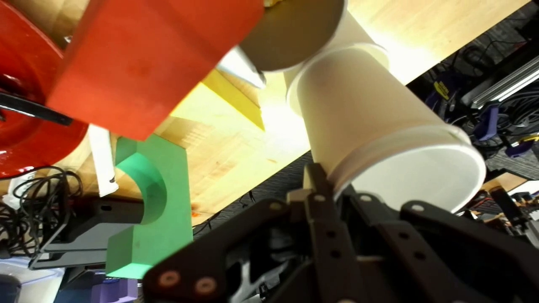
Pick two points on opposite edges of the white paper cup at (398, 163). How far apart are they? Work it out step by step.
Actual size ≈ 12.2 cm
Edges: (298, 78), (453, 210)
Size in pixels = √((453 - 298)² + (210 - 78)²) = 204 px
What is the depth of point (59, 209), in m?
0.379
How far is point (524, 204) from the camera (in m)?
2.360
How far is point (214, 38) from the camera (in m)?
0.098
